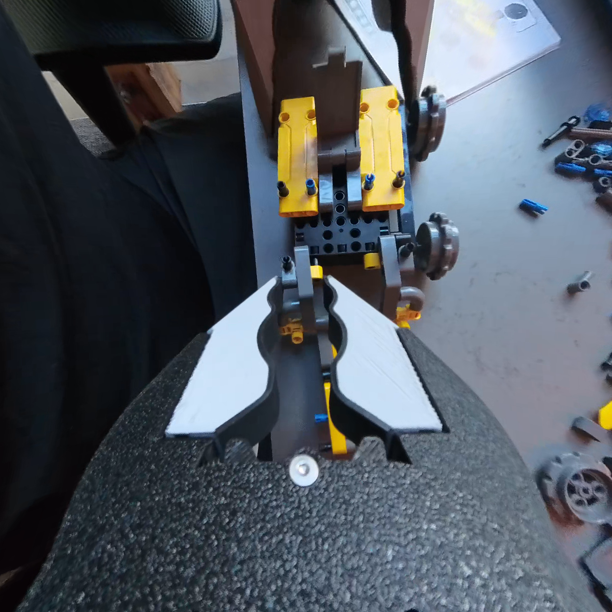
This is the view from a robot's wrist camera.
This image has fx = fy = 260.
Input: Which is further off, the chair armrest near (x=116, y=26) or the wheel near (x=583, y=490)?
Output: The chair armrest.
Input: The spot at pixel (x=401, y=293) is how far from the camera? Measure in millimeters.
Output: 146 mm.
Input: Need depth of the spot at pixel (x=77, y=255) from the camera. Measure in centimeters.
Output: 15.6 cm.
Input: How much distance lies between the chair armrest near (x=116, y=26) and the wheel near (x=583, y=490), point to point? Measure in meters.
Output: 0.487 m.
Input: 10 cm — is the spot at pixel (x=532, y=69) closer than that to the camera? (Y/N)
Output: N.
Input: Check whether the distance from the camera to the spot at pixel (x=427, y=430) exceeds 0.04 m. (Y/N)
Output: Y.
